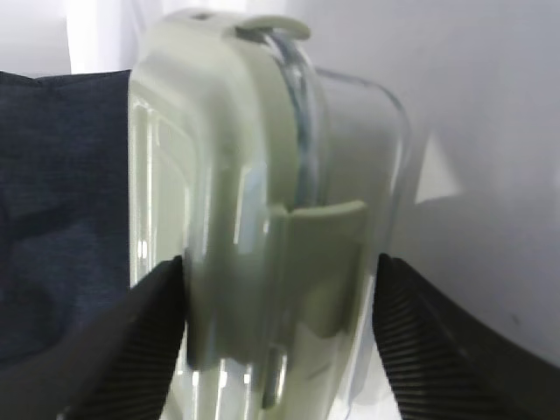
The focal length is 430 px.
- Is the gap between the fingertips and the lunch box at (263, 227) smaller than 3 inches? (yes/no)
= yes
